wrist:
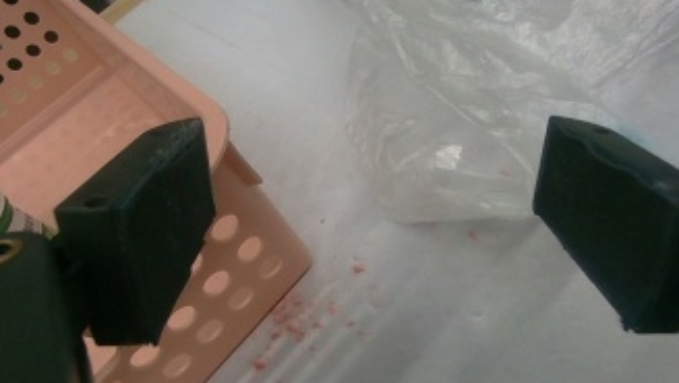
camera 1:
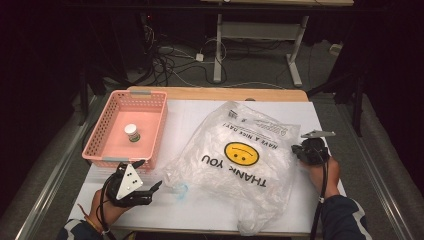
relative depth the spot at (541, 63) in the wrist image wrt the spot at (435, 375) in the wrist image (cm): 5.3
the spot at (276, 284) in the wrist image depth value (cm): 17.1
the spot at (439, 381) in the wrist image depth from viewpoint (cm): 14.4
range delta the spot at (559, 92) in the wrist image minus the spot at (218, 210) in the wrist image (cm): 5.5
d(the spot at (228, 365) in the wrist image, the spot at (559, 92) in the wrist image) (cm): 17.4
